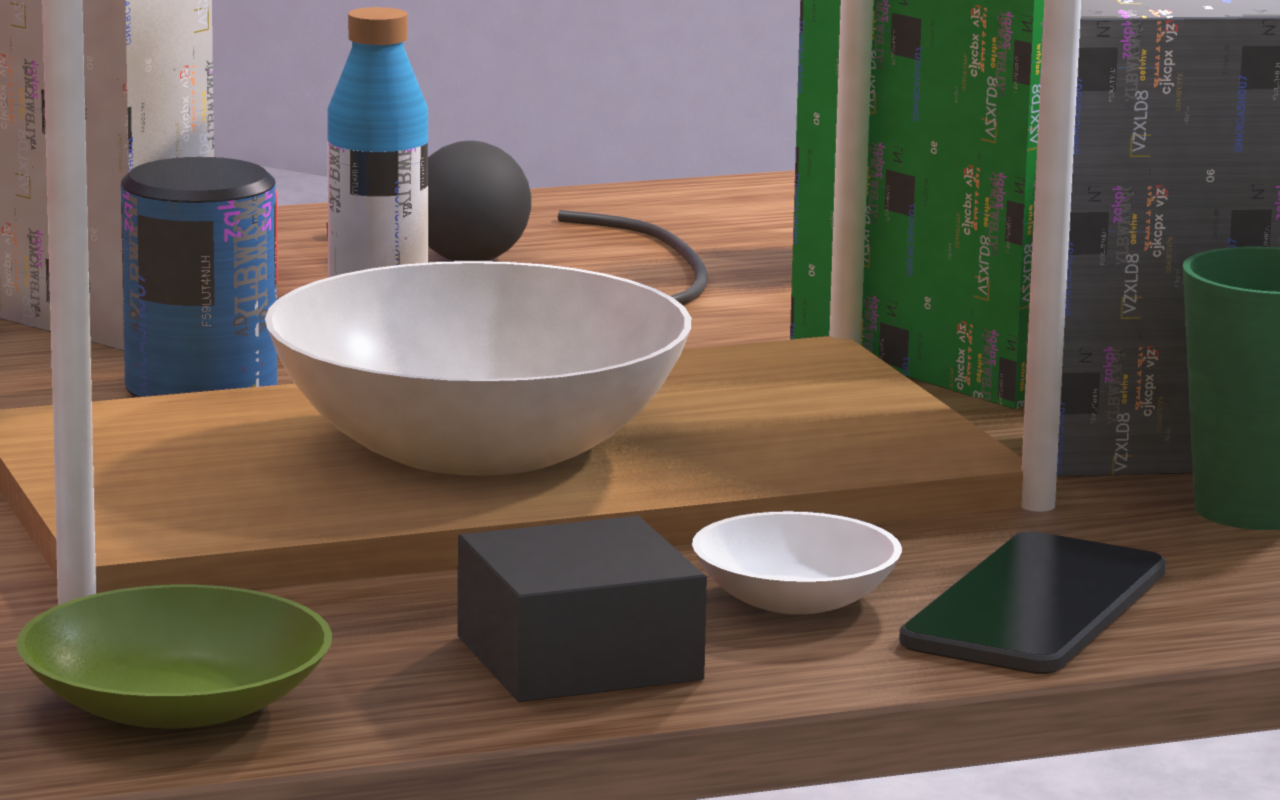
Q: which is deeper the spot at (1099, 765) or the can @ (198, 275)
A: spot at (1099, 765)
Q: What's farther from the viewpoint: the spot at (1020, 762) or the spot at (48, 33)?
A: spot at (1020, 762)
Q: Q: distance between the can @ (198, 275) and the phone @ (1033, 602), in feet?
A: 1.5
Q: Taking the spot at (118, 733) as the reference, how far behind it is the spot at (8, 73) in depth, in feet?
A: 1.6
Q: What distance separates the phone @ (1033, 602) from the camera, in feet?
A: 5.6
